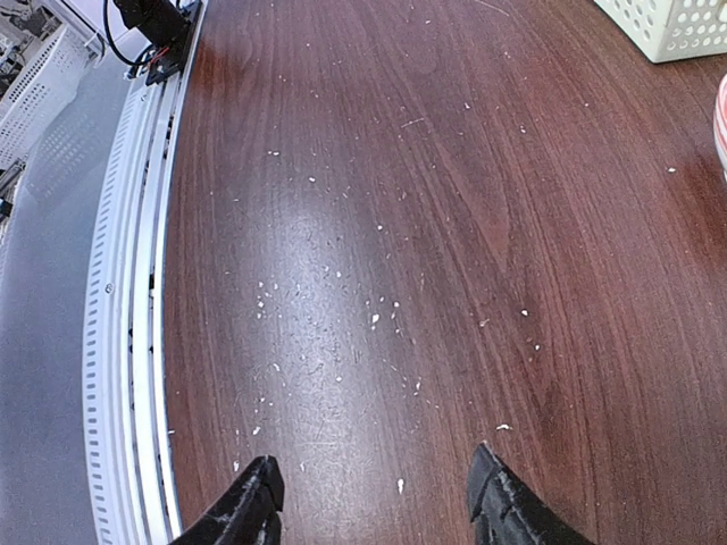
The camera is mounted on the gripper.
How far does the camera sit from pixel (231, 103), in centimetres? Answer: 35.7 cm
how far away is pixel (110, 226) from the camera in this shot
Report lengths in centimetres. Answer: 35.9 cm
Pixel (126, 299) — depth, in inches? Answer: 12.4 in
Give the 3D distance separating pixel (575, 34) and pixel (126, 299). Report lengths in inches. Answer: 18.7 in
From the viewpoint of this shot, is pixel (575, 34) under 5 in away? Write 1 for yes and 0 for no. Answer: 0
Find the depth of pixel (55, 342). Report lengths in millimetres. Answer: 339 mm
